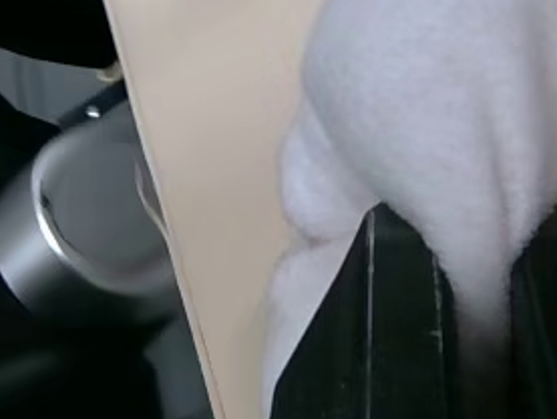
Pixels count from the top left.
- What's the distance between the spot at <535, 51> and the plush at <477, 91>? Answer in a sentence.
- I'd say 8 millimetres.
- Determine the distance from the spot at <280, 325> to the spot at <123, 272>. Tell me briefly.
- About 258 millimetres.
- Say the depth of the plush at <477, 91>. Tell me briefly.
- Looks like 75 millimetres.
